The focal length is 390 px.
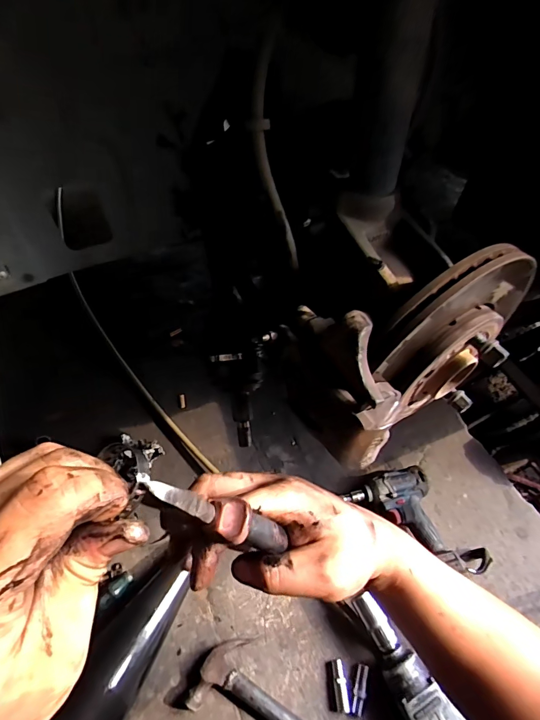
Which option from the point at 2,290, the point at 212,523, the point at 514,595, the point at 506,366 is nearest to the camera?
the point at 212,523

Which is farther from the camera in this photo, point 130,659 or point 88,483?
point 130,659

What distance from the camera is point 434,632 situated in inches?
12.18

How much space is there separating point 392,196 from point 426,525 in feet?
2.055

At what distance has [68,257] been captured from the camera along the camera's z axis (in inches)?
18.20

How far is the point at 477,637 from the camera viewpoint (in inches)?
12.00

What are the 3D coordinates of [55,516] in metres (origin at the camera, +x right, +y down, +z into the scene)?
(-0.077, 0.056, 0.140)

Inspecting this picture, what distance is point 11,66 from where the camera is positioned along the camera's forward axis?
32.0 cm

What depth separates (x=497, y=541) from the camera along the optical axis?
80.7 centimetres

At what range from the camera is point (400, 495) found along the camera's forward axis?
0.762m

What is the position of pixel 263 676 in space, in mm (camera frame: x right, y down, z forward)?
(-10, 504, 621)

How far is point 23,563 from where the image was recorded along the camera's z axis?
0.445 ft

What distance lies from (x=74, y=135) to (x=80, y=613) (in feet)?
1.328

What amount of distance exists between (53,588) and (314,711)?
0.645m

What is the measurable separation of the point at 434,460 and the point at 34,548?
2.940 feet

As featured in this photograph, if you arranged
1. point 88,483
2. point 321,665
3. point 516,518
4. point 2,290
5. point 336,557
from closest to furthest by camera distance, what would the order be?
point 88,483
point 336,557
point 2,290
point 321,665
point 516,518

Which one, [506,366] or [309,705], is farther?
[506,366]

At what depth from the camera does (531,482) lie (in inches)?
50.81

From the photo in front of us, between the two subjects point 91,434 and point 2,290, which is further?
point 91,434

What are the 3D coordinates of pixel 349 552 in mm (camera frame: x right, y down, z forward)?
(56, 134, 272)

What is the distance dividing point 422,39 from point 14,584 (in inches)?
16.71

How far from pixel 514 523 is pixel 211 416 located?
0.694 metres

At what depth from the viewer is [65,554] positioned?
16.7 cm
